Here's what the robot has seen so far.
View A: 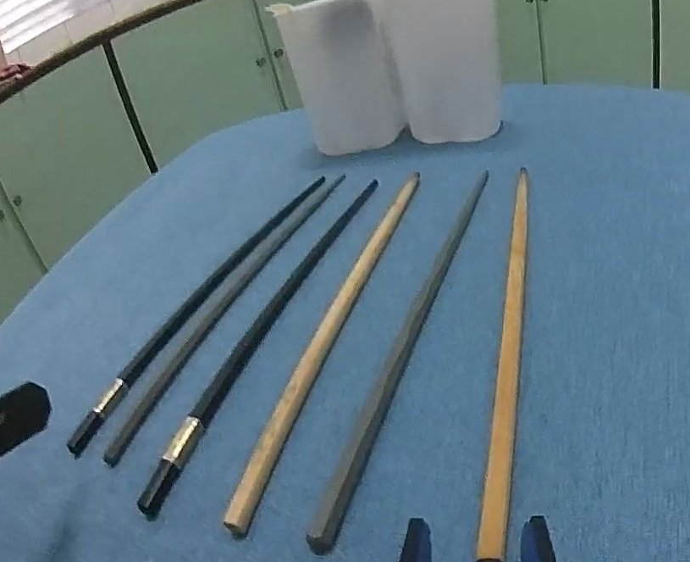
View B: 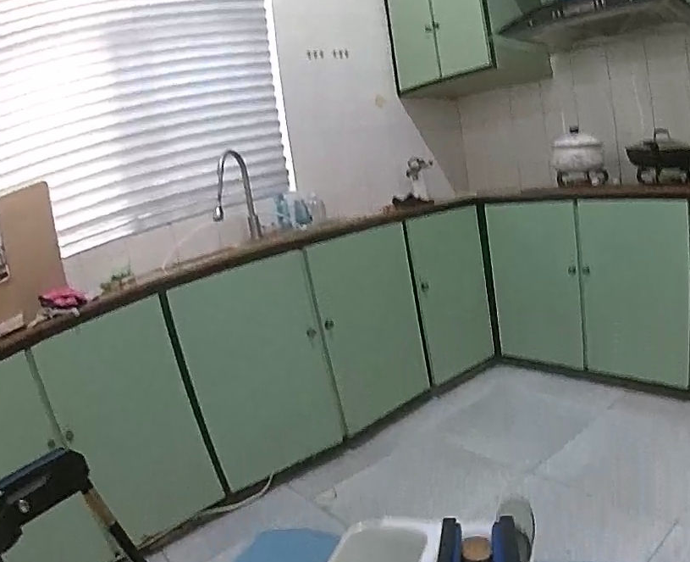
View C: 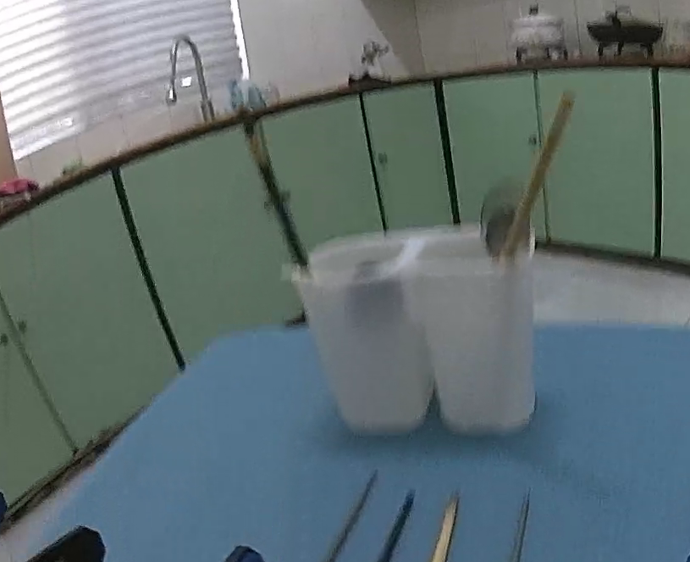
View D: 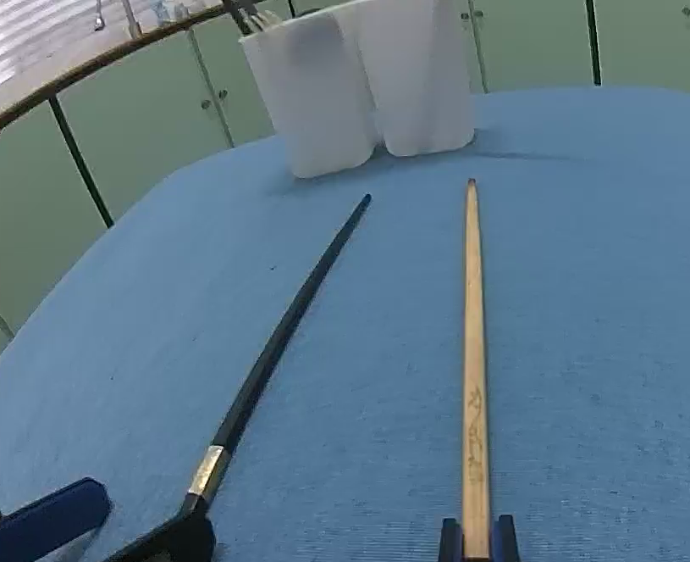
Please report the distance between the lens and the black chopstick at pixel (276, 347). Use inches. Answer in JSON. {"answer_in": 8.5}
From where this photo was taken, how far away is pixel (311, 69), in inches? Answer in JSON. {"answer_in": 13.7}
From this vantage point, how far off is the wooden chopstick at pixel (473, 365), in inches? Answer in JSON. {"answer_in": 6.4}
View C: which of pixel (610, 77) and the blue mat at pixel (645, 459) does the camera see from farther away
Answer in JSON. {"answer": "pixel (610, 77)"}
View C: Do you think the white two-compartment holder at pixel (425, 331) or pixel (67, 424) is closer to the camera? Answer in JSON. {"answer": "white two-compartment holder at pixel (425, 331)"}
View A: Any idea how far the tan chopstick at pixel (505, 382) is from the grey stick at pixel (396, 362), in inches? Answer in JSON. {"answer_in": 1.6}
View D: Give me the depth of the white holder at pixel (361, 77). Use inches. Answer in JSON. {"answer_in": 14.0}
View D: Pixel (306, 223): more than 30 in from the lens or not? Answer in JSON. {"answer": false}
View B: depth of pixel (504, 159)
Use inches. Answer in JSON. {"answer_in": 106.7}
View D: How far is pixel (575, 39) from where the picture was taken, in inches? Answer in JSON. {"answer_in": 63.4}
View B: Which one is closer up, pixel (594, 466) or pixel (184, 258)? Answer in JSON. {"answer": "pixel (594, 466)"}
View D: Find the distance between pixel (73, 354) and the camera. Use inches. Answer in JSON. {"answer_in": 12.0}
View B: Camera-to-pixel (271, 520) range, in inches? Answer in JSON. {"answer_in": 58.8}
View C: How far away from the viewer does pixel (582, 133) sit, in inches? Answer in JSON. {"answer_in": 67.6}
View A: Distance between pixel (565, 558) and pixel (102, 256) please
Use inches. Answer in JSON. {"answer_in": 16.0}
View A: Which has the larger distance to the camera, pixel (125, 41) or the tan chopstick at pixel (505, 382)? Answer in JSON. {"answer": "pixel (125, 41)"}
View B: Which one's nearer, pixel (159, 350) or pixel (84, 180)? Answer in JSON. {"answer": "pixel (159, 350)"}
